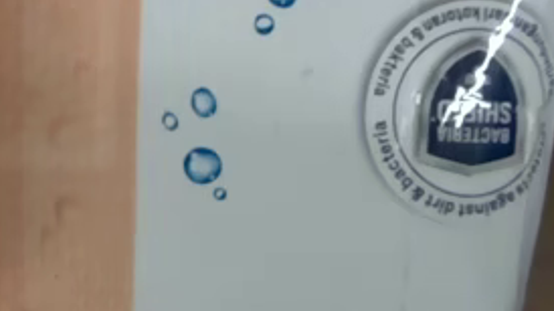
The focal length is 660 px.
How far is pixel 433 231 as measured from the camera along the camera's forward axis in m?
0.07

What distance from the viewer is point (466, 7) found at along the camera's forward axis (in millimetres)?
70

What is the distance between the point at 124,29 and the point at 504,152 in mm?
42

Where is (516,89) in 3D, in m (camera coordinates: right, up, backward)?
(0.025, 0.007, -0.073)

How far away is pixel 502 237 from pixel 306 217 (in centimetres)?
2.2

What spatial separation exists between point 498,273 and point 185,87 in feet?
0.13

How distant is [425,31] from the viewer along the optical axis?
0.07 metres

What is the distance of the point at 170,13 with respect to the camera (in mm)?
66

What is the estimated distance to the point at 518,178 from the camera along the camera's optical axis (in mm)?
74

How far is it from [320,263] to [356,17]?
0.03 meters

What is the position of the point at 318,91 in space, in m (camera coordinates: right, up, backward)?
(0.004, 0.007, -0.069)

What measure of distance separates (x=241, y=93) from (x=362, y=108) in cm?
1.3

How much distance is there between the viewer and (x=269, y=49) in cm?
6.8

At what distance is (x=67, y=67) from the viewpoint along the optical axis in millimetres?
65

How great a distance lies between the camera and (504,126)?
7.3 cm

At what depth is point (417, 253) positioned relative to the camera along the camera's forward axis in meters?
0.07

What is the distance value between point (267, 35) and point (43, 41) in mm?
23

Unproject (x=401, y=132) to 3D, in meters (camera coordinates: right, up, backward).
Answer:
(0.013, 0.003, -0.071)
